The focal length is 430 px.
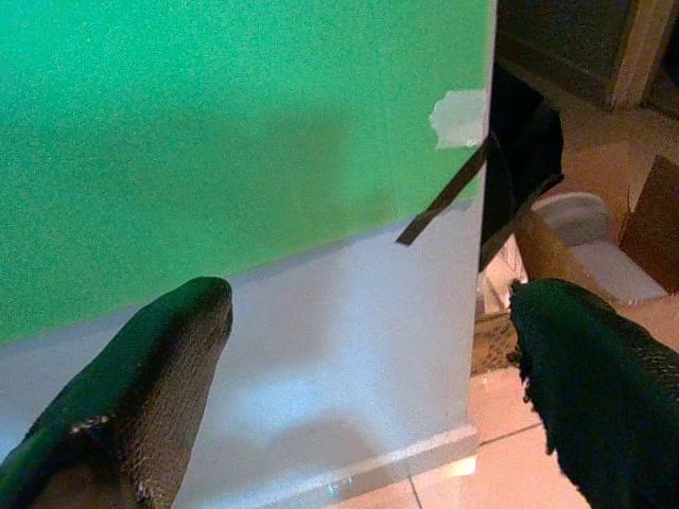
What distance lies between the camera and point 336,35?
0.264 meters

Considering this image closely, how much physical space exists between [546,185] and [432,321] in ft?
0.666

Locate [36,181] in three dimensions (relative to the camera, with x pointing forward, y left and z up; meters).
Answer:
(0.275, 0.193, 0.045)

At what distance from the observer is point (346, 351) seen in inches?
18.83

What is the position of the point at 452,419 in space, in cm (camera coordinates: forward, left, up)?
(68.7, -18.7, -27.1)

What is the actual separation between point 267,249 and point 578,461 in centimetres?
30.0

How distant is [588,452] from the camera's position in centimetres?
7.3

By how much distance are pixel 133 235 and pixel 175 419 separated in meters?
0.279

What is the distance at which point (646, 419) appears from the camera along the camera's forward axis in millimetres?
60

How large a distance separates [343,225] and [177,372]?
29.5 cm

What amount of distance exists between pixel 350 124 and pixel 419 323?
0.865 feet

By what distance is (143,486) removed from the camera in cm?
6.2

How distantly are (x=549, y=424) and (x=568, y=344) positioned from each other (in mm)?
19

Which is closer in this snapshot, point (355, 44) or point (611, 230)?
point (355, 44)

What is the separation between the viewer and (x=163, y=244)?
12.89 inches

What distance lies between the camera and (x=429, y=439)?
0.711 m

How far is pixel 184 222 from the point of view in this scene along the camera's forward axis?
0.319m

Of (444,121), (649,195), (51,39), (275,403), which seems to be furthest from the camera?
(649,195)

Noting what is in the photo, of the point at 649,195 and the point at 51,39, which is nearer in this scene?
the point at 51,39

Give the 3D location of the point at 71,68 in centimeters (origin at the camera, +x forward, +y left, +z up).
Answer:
(24.0, 14.9, 10.3)

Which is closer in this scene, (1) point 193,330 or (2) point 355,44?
(1) point 193,330

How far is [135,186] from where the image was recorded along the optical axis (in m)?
0.292

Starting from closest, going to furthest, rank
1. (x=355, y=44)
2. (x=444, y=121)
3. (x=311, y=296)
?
(x=355, y=44) → (x=444, y=121) → (x=311, y=296)
